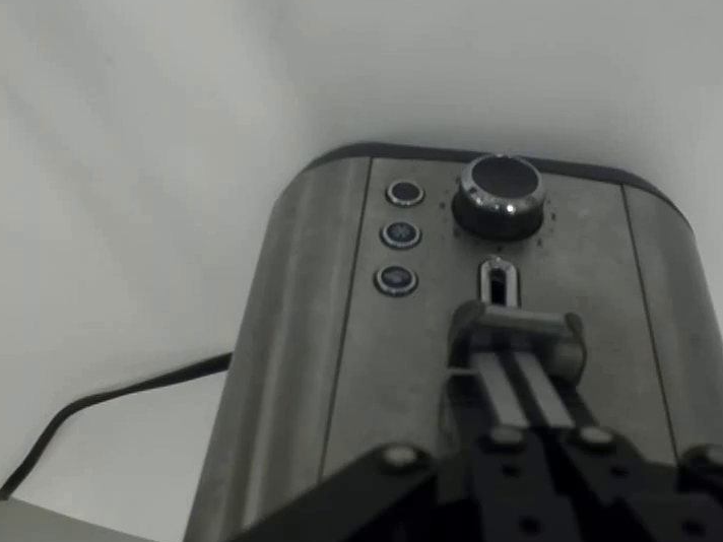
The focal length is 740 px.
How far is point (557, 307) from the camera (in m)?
0.193
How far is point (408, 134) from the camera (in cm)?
25.1
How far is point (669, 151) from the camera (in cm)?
24.5
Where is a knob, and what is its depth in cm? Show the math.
Location: (498, 205)
Edges: (457, 194), (545, 200)
Span in the image = √((545 - 457)² + (200 - 194)²) = 88 px
Real span ≈ 2.4 cm
Distance = focal length × real span / span in the image = 740 × 2.4 / 88 = 20.2 cm
